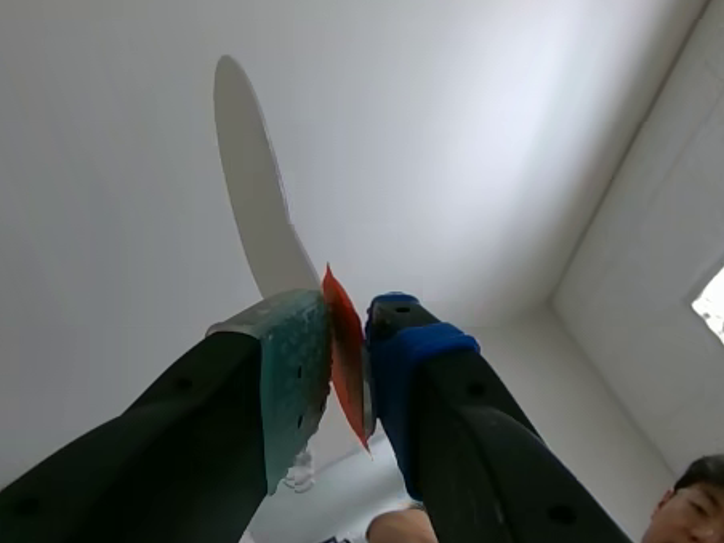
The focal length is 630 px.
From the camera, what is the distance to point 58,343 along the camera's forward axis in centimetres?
139.4

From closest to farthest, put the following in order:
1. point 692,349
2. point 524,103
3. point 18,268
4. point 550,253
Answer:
1. point 18,268
2. point 524,103
3. point 692,349
4. point 550,253

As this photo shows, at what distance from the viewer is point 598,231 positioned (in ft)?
7.013

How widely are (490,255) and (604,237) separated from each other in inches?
17.51

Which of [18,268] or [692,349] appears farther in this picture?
[692,349]

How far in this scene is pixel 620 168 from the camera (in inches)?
75.77

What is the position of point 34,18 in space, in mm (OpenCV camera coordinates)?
(-425, -329, 852)

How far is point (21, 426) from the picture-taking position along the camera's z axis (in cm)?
157.8

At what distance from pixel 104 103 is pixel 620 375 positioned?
6.749ft

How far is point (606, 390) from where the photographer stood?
2.482 metres

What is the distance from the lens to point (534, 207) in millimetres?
1875

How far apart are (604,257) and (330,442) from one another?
1246mm

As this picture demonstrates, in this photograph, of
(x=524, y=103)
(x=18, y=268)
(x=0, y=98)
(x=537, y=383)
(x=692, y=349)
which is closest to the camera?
(x=0, y=98)

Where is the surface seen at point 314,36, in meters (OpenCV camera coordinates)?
(-0.077, -0.389, 1.059)

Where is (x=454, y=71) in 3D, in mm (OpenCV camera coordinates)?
(186, -401, 1263)

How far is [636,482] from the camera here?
2.316 metres

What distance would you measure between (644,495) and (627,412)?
1.061 ft

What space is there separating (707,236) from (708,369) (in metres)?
0.469

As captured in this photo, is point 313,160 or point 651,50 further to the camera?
point 651,50

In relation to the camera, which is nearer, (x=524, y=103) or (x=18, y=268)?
(x=18, y=268)

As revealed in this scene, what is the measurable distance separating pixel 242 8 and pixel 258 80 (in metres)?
0.138

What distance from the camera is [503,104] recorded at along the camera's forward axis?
4.658ft

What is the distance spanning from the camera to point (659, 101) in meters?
1.687
